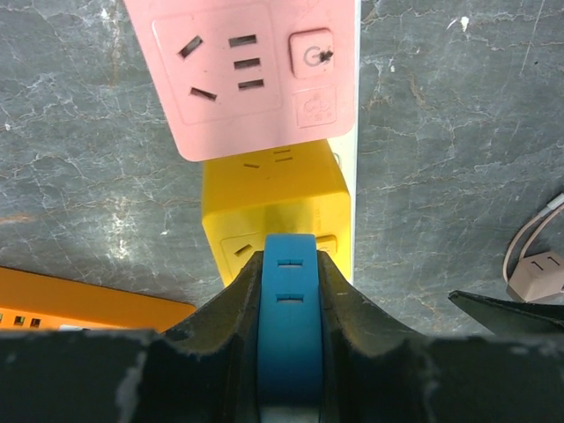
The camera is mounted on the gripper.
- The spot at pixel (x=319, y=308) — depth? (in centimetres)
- Approximately 10.1cm.
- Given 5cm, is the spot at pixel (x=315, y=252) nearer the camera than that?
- No
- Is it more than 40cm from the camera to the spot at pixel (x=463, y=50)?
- No
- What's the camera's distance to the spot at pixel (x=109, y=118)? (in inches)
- Roughly 8.1in from the viewpoint.
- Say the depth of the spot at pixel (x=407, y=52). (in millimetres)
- Maybe 204mm.
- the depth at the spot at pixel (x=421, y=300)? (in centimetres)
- Close to 37.1cm.
